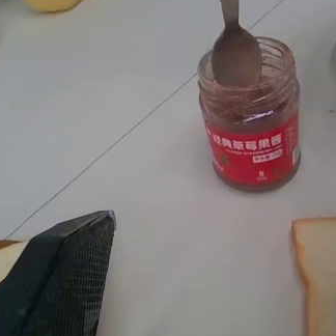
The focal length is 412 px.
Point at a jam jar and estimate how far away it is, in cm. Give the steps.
Pixel: (253, 127)
Opposite edges: (203, 116), (299, 112)
Size in the image = √((299 - 203)² + (116 - 112)²) = 96 px
Real size ≈ 5.2 cm
Distance from the camera = focal length · real size / size in the image = 412 · 5.2 / 96 = 22.3 cm
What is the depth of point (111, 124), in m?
0.33
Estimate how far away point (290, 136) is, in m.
0.23
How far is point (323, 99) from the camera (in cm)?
30.6
